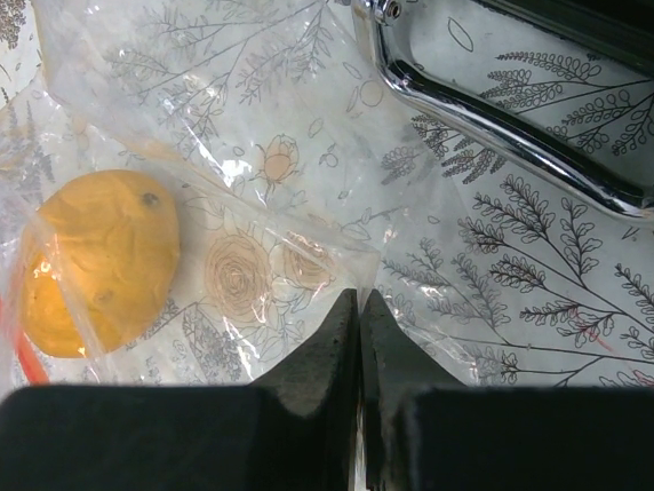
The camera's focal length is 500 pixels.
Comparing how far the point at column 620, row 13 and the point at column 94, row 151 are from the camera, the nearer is the point at column 620, row 13.
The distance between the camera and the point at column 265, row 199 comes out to 202 mm.
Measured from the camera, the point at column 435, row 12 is 154 mm away.
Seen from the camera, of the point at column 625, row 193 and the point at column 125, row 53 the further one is the point at column 125, row 53.
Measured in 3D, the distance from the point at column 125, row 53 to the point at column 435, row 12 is 155 mm.
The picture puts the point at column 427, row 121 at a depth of 160 mm.
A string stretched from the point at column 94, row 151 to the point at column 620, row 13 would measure 242 mm.
